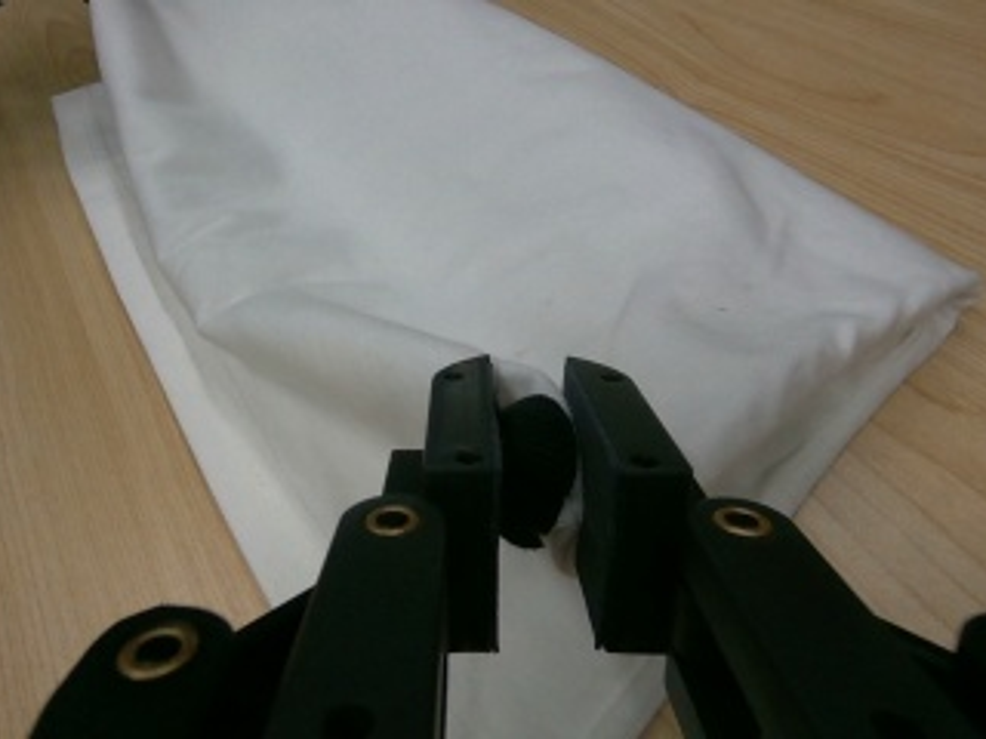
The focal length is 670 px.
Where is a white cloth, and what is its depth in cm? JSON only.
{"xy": [395, 192], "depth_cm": 21.9}
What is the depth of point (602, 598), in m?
0.076
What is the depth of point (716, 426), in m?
0.140
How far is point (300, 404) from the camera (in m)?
0.175
